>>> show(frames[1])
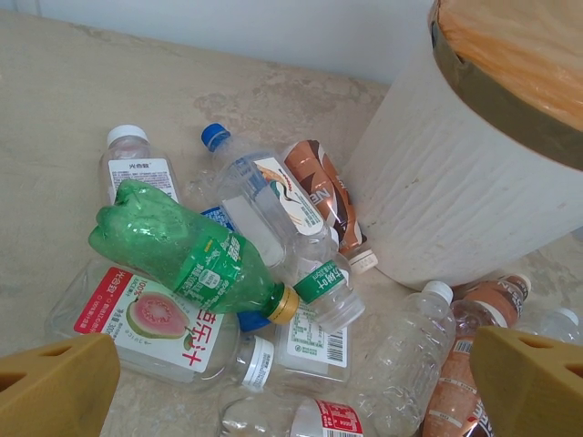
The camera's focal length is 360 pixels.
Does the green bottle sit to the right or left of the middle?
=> Left
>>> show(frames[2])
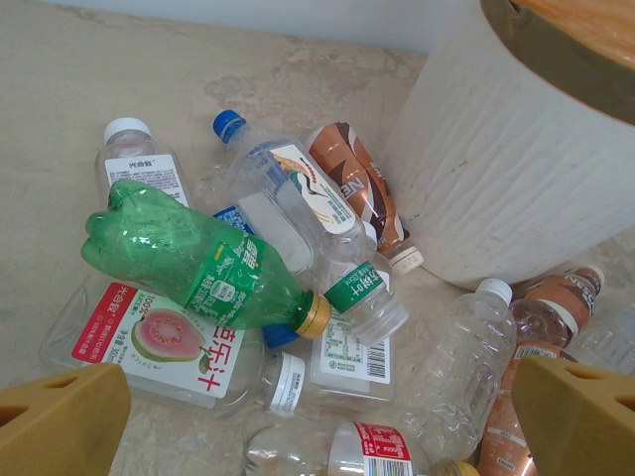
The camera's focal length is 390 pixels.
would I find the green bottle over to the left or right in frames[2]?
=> Left
